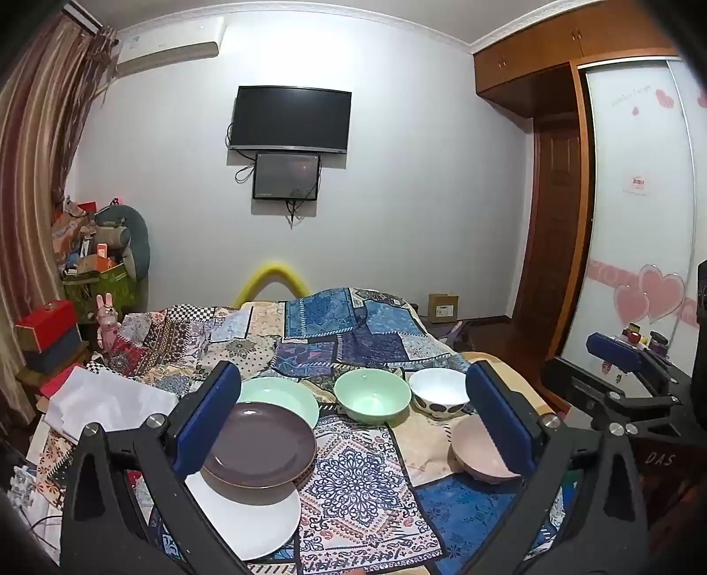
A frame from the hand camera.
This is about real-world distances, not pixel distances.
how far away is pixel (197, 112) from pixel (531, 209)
2.79m
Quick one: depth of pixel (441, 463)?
0.35m
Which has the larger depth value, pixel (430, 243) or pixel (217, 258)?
pixel (430, 243)
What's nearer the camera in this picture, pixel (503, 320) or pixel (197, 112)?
pixel (197, 112)
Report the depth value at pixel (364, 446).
0.39m
